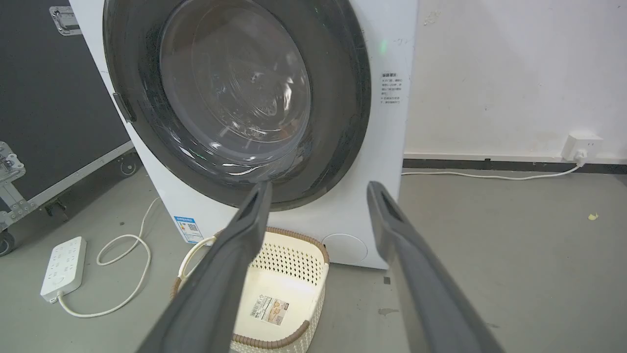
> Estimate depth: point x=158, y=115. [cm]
47.7 cm
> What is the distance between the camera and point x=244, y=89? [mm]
458 mm
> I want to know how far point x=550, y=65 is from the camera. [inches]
28.1 in
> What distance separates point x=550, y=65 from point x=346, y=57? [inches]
32.7 in
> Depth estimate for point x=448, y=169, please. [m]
0.959 m
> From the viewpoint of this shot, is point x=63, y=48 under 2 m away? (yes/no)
yes
